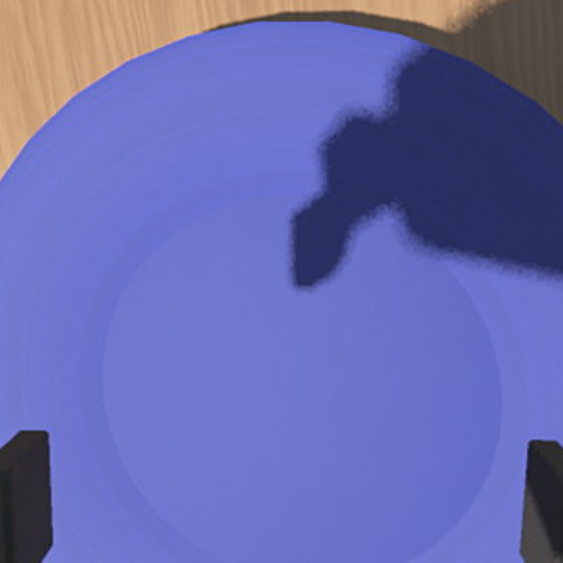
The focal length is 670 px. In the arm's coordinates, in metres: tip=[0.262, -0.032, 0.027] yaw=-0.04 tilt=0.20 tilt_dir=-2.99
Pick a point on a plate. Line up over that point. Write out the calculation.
Plate: pixel (315, 308)
Spot straight below the gripper: (346, 352)
Error right in the picture ≈ -0.012 m
Error up in the picture ≈ 0.015 m
Picture right, in the arm's axes = (cos(yaw), sin(yaw)) = (cos(-0.04), sin(-0.04)) = (0.999, -0.040)
Picture up, in the arm's axes = (-sin(yaw), cos(yaw)) = (0.040, 0.999)
Move = error right · picture right + error up · picture up = -0.012 · (0.999, -0.040) + 0.015 · (0.040, 0.999) = (-0.011, 0.015) m
Goal = tip + move = (0.262, -0.032) + (-0.011, 0.015) = (0.251, -0.017) m
Length of the move = √((-0.011)² + 0.015²) = 0.019 m
Lined up before the move (within 0.02 m)? 0.019 < 0.02, so yes
